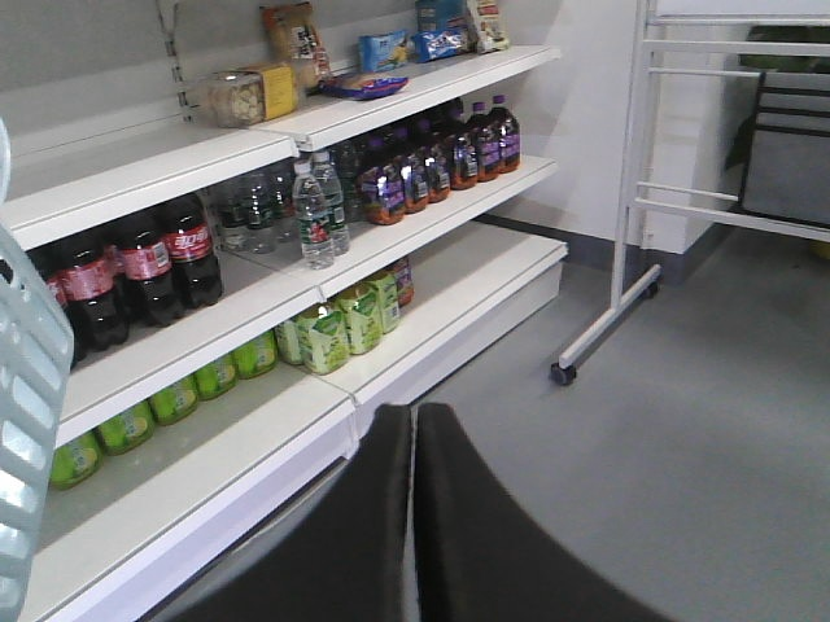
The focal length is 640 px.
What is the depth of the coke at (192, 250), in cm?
112.8
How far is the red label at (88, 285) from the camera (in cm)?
102.8
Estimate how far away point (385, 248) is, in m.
1.390
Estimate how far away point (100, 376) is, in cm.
103.4
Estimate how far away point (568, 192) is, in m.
2.061
